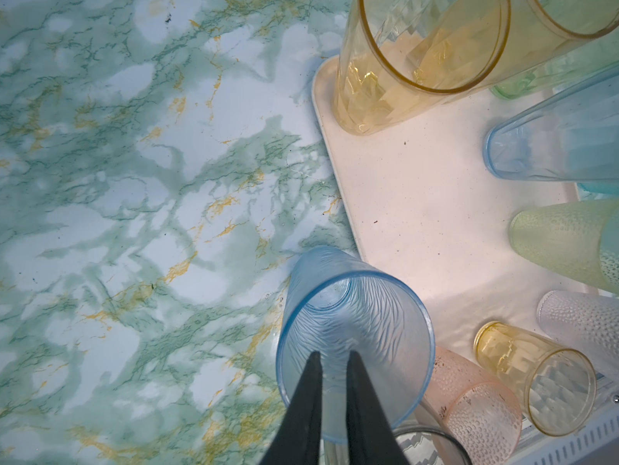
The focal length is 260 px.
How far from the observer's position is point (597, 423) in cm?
32.4

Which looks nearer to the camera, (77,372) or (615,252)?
(615,252)

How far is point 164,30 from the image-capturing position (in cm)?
23.6

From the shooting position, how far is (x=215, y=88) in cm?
24.5

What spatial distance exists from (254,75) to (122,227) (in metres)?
0.18

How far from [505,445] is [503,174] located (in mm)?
238

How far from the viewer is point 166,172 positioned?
0.25m

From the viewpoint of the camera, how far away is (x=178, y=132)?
245 mm

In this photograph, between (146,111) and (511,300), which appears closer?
(146,111)

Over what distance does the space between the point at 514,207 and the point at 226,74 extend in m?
0.34

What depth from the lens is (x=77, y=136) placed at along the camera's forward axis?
0.781 feet

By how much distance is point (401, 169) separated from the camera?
0.27 metres

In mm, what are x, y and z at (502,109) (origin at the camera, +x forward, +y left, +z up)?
(275, -221, 132)

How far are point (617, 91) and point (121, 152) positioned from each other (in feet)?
1.24

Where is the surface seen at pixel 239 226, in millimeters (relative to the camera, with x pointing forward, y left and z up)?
(258, 67, 6)

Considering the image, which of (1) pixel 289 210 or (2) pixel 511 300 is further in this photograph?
(2) pixel 511 300

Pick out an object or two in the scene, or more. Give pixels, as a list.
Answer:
- blue glass (368,313)

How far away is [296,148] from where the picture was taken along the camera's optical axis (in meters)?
0.26
